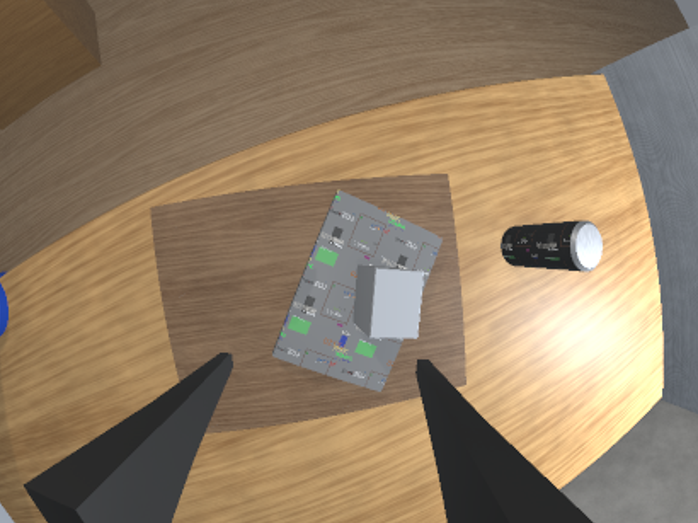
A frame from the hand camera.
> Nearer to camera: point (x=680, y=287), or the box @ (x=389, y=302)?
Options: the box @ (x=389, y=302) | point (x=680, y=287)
the box @ (x=389, y=302)
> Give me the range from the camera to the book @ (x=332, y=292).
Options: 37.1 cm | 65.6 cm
37.1 cm
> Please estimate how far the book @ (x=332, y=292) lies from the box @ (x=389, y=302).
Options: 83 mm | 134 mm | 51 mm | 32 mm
83 mm
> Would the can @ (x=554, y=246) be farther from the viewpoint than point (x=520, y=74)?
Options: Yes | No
No
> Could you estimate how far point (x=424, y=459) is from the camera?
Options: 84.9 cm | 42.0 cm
42.0 cm
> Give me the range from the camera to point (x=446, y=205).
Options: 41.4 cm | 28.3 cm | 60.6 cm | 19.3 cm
41.4 cm
